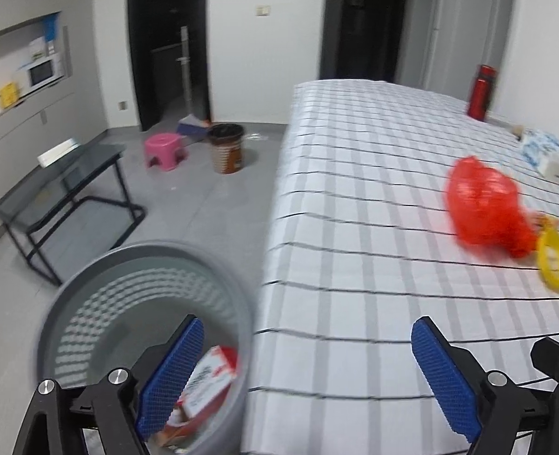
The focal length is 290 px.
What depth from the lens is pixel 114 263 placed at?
31.1 cm

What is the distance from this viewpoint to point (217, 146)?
1.717 metres

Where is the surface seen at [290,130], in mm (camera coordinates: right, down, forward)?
(20, -197, 559)

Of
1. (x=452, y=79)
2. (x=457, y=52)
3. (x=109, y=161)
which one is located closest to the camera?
(x=109, y=161)

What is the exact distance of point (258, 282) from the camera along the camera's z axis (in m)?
1.191

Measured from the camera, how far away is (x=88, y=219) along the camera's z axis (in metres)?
1.524

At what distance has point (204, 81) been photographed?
2.188 meters

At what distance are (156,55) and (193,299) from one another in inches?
118.52

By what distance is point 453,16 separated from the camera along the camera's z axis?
1371 millimetres

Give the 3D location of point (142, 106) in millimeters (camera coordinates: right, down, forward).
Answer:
(-1387, -1203, 2435)

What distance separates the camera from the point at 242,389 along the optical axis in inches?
7.25

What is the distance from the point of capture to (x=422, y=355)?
92 mm

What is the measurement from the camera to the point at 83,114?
7.034 ft

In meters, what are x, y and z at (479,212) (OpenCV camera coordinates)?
(0.202, -0.018, 0.238)

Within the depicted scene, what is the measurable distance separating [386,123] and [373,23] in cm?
330.0

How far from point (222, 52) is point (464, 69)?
6.212 ft

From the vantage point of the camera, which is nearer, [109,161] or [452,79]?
[109,161]

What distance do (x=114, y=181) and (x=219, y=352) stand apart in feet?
6.393

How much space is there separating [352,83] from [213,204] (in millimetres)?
1027

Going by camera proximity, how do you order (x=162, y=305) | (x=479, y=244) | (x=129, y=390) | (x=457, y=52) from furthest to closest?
(x=457, y=52), (x=162, y=305), (x=479, y=244), (x=129, y=390)

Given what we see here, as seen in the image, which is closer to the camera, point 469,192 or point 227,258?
point 469,192

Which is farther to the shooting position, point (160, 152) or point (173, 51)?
point (173, 51)

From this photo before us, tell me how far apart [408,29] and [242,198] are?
108.37 inches
